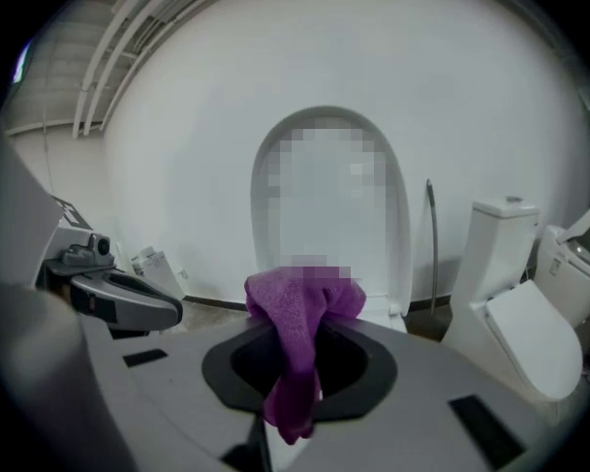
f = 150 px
(1) For my depth test, please say which of the cloth at (x=296, y=331) and the lid at (x=327, y=147) is the farther object.
Solution: It's the lid.
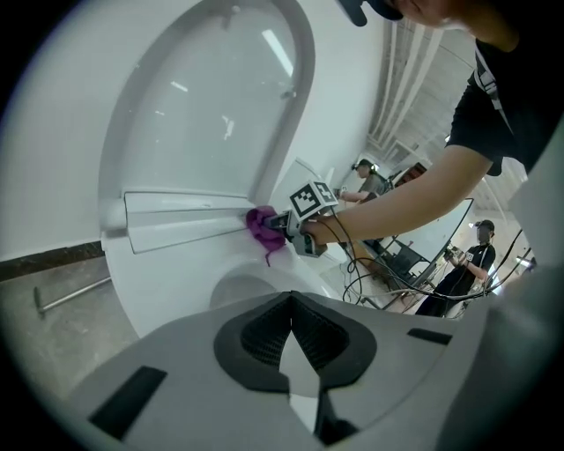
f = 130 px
(2) For my depth test, please say which of the cloth at (x=258, y=225) and point (x=218, y=112) is the farther object.
Solution: It's the cloth at (x=258, y=225).
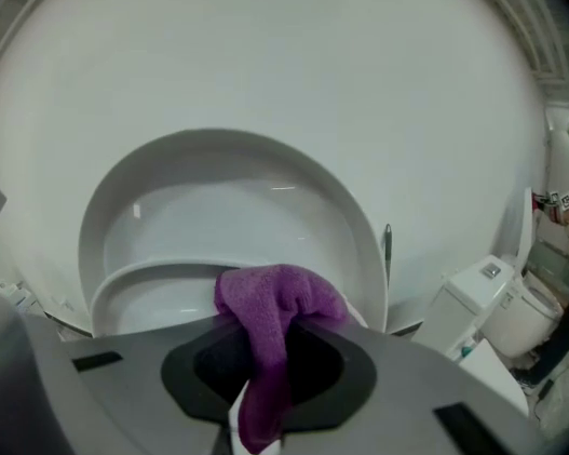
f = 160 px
(3) For my depth test, please say which of point (x=293, y=185) and the purple terry cloth at (x=275, y=315) is the farther object.
Solution: It's point (x=293, y=185).
